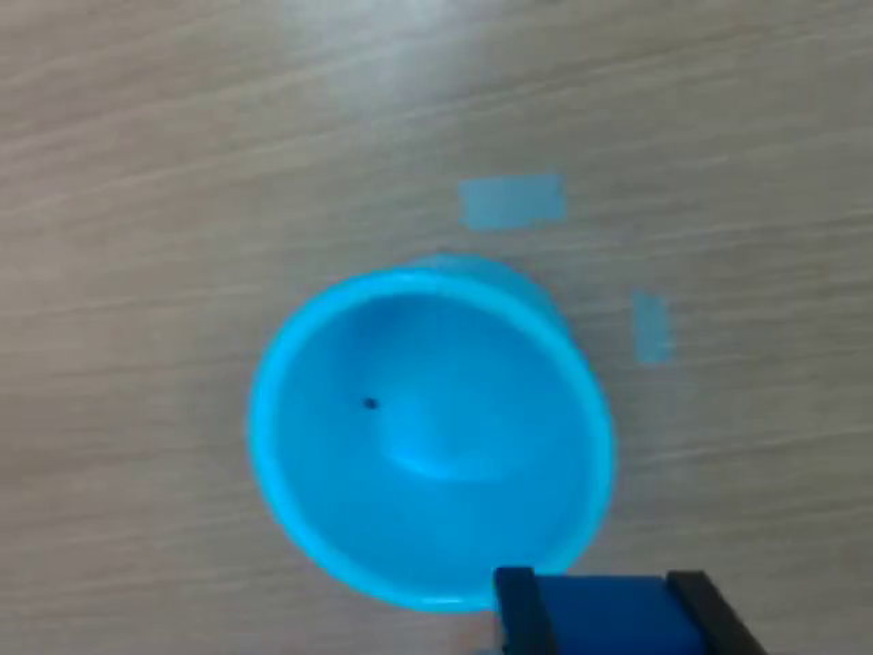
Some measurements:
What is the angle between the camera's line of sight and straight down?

18 deg

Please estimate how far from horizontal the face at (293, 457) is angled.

87 deg

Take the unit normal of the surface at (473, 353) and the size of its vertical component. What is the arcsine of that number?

88 deg

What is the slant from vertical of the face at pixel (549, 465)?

7 deg

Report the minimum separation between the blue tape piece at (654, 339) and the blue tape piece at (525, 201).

0.034 meters

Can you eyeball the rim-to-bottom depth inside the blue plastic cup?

0.072 meters

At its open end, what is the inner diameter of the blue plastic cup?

0.092 meters

